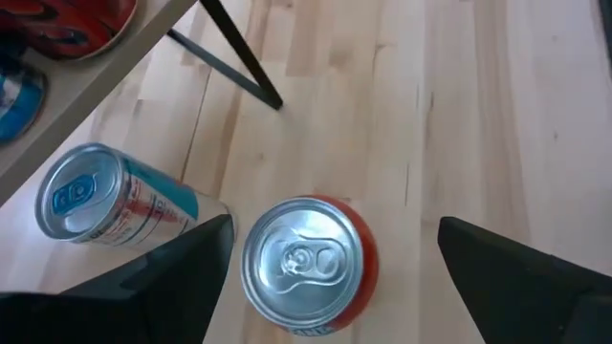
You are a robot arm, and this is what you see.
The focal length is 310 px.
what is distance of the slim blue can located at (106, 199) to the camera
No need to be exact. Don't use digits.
Fifteen centimetres.
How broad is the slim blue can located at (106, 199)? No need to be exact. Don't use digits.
Five centimetres.
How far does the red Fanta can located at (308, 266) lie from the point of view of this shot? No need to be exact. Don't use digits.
Thirteen centimetres.
